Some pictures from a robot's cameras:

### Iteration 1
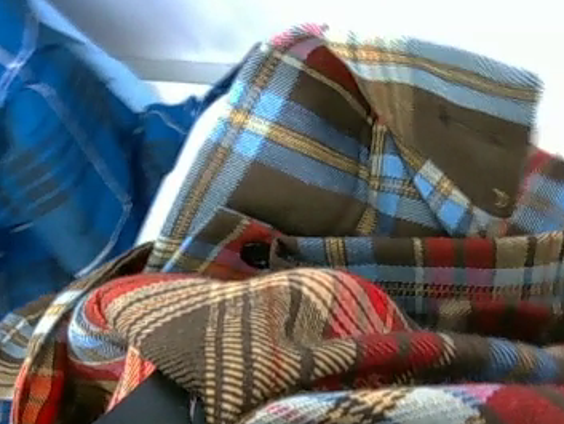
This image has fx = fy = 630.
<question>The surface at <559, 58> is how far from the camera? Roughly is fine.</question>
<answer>15 inches</answer>

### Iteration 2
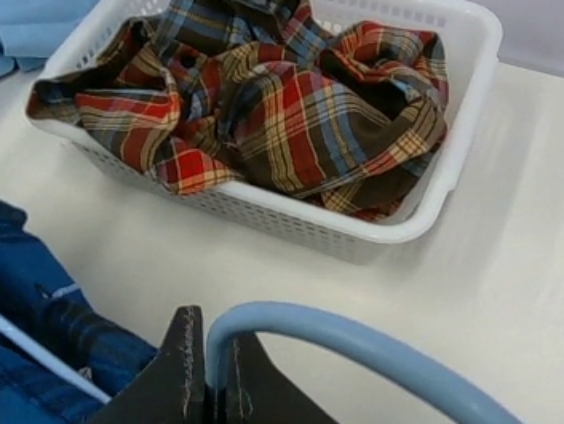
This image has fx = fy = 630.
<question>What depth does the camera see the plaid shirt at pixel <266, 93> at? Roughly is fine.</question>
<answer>19 inches</answer>
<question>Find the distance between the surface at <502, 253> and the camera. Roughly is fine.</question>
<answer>21 inches</answer>
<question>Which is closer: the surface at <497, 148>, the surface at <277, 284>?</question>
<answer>The surface at <277, 284></answer>
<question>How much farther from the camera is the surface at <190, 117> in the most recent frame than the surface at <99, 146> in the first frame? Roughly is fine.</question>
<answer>4 inches</answer>
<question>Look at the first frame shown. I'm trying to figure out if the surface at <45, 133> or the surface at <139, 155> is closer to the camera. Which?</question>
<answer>The surface at <45, 133></answer>
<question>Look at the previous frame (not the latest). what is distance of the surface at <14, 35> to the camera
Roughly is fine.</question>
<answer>14 inches</answer>
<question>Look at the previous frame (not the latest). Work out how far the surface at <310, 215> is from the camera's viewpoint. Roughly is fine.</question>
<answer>6 inches</answer>
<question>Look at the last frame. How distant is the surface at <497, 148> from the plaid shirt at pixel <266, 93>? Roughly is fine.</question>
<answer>10 inches</answer>
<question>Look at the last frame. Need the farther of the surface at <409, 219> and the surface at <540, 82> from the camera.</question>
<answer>The surface at <540, 82></answer>
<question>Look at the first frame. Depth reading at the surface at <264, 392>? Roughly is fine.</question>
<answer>3 inches</answer>
